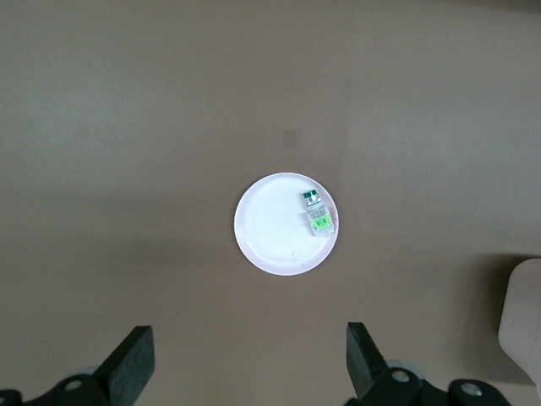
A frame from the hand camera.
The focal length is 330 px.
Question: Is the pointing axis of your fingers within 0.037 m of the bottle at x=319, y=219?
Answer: No

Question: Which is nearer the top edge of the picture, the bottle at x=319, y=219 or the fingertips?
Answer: The bottle at x=319, y=219

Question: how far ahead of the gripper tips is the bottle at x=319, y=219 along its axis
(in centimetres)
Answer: 40.2 cm

